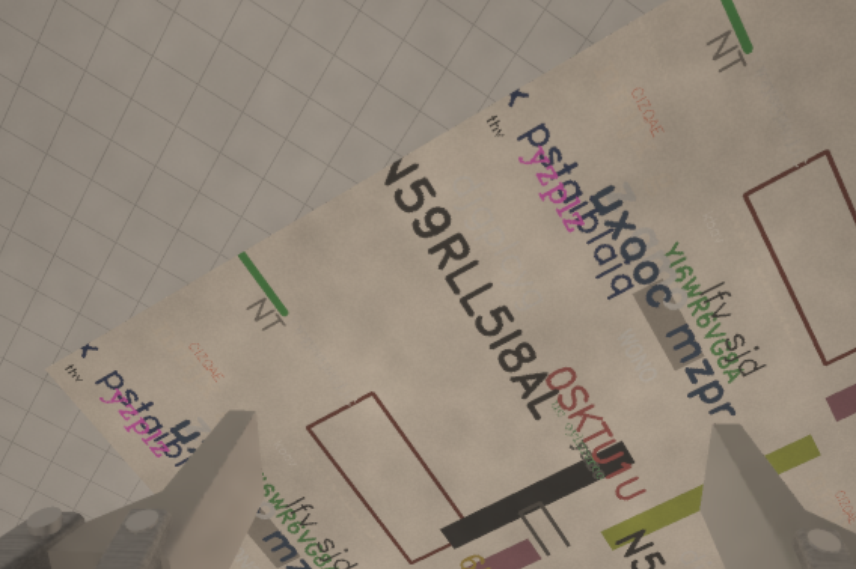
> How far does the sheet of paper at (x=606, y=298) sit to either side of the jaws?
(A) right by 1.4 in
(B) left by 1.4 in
(A)
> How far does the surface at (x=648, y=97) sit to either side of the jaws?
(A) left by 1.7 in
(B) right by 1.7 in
(B)
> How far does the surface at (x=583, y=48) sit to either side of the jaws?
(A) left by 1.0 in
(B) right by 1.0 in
(B)
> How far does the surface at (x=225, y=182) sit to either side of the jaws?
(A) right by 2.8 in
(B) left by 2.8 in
(B)
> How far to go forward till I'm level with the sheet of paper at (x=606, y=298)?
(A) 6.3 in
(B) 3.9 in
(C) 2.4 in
(C)
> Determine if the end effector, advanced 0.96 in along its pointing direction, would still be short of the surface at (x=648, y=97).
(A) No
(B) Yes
(B)
